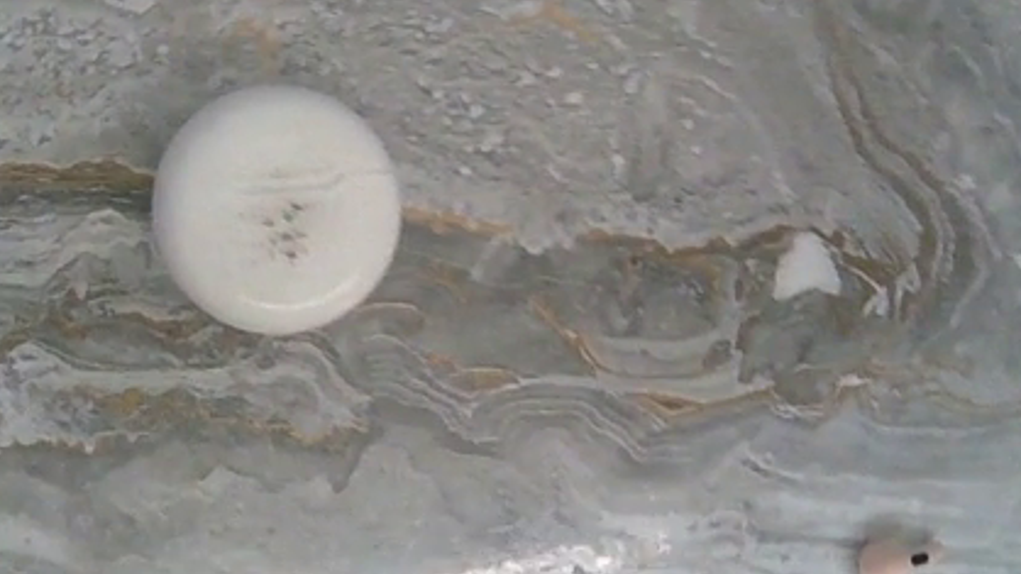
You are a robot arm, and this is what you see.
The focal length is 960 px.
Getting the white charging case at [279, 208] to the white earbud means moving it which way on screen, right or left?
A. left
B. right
B. right
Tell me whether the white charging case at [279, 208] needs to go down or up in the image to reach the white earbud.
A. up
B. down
B. down
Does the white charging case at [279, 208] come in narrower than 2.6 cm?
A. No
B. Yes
A. No
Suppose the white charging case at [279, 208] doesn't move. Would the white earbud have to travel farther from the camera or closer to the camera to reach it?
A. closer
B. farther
A. closer
